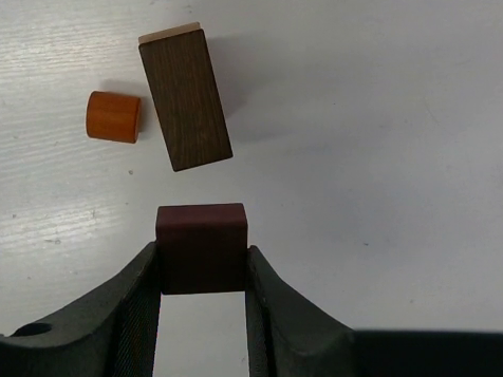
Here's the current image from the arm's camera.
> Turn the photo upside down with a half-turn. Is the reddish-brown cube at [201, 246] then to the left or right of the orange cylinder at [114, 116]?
Left.
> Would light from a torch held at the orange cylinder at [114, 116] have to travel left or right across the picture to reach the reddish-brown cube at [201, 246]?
Right.
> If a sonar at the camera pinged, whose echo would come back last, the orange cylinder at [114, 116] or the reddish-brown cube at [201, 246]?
The orange cylinder.
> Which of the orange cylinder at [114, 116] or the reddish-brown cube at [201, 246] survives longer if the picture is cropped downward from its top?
The reddish-brown cube.
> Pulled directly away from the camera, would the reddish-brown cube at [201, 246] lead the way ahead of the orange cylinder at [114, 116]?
No.
